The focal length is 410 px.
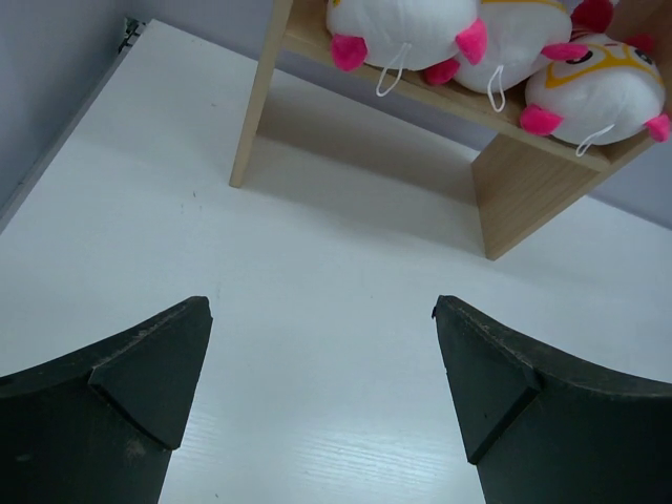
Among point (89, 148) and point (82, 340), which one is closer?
point (82, 340)

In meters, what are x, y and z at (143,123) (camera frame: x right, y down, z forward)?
(-0.241, -0.165, 0.501)

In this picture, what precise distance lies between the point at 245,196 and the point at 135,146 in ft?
0.455

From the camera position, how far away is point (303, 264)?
1.601ft

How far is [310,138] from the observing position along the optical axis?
0.598m

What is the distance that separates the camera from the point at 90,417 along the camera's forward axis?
3.06 inches

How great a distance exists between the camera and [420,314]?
0.515 m

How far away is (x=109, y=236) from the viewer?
0.417m

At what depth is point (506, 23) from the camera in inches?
13.35

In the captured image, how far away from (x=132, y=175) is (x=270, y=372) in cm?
26.9

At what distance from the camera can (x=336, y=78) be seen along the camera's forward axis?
25.97 inches

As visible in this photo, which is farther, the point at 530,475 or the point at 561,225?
the point at 561,225

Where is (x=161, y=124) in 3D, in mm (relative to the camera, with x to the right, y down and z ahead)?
(-223, -167, 511)

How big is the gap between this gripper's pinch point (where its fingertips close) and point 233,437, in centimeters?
27.9

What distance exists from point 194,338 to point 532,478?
10.1 centimetres

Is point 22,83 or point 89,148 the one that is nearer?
point 22,83

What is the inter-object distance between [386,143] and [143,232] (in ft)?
1.293

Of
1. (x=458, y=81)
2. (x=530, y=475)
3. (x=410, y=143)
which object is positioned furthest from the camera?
(x=410, y=143)

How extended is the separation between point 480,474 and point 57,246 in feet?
1.405

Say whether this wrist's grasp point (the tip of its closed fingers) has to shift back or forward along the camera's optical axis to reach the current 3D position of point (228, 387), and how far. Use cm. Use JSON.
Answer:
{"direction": "forward", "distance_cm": 24.0}

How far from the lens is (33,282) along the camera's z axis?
37.1 cm

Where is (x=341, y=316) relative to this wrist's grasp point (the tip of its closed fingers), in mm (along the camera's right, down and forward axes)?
(9, 51, 323)

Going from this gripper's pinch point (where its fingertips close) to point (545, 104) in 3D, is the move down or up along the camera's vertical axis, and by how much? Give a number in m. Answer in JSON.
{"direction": "up", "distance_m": 0.163}

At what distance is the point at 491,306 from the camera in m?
0.569

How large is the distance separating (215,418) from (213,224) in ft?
0.693

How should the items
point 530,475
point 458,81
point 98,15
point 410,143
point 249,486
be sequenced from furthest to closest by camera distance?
point 410,143
point 98,15
point 458,81
point 249,486
point 530,475

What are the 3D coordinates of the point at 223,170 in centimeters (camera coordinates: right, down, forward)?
(-14.4, -10.9, 51.1)
